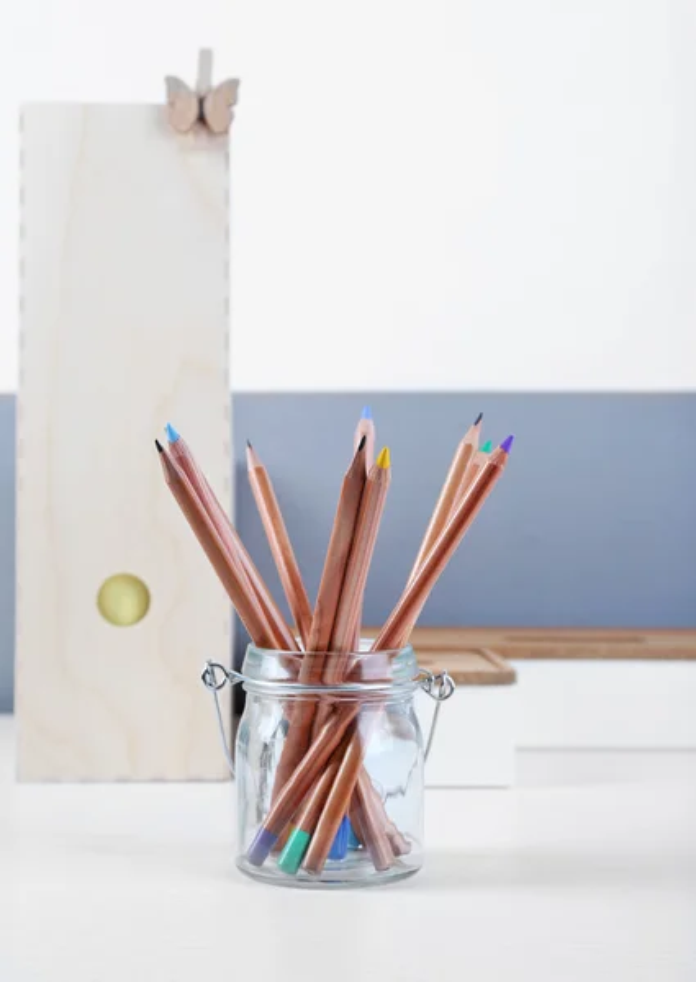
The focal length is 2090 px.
Seen from the camera, the spot at pixel (647,671) lies at a depth of 44 inches.
The camera is separated from the spot at pixel (626,153) by 49 inches.
Between the butterfly ornament near (202,100) and the mason jar near (328,770), the one that lies farther from the camera is the butterfly ornament.
